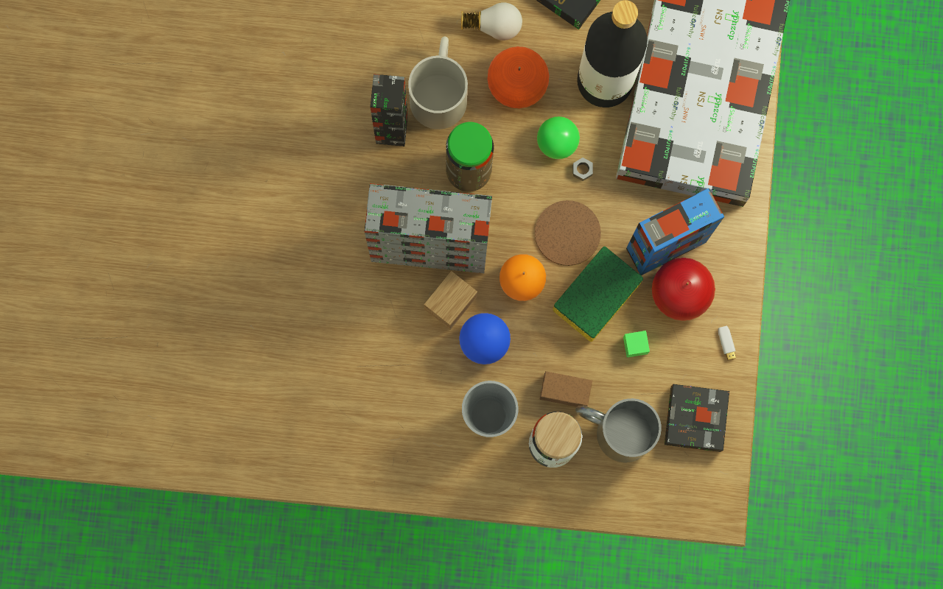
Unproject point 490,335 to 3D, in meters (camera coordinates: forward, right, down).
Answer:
(2.471, 0.024, 0.053)

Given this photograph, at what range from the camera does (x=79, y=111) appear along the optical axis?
2580 millimetres

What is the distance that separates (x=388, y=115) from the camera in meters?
2.423

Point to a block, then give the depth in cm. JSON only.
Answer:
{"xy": [636, 344], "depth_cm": 251.0}

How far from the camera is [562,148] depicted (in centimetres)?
252.9

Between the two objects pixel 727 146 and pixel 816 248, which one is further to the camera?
pixel 816 248

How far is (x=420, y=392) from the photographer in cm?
252.5

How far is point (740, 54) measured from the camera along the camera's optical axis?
2543 mm

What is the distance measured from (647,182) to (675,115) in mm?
96

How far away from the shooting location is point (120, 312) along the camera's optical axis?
8.323 feet

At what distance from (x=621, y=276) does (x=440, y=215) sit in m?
0.295

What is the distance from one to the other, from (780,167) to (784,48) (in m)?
0.223

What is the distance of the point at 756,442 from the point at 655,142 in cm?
101.0

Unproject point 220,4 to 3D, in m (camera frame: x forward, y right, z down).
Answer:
(2.606, -0.340, -0.394)

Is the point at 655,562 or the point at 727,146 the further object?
the point at 655,562

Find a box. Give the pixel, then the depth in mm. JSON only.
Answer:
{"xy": [697, 417], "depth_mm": 2495}

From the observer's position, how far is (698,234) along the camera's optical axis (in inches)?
95.76

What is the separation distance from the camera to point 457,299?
2.501m

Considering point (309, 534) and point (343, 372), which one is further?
point (309, 534)
